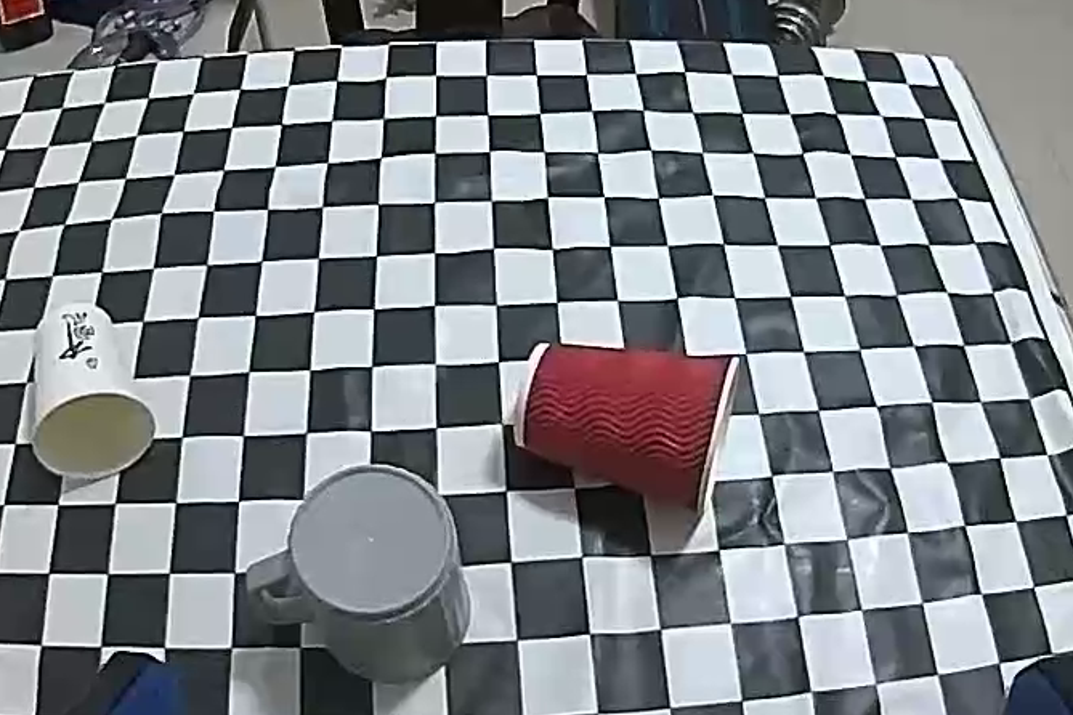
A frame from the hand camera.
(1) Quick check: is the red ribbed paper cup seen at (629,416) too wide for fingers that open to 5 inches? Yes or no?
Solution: no
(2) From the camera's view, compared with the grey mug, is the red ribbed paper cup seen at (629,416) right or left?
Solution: right
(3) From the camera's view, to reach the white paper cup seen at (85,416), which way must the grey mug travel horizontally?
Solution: left
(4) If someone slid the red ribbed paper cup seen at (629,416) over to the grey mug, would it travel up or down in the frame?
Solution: down
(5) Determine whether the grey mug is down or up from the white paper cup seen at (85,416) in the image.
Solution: down
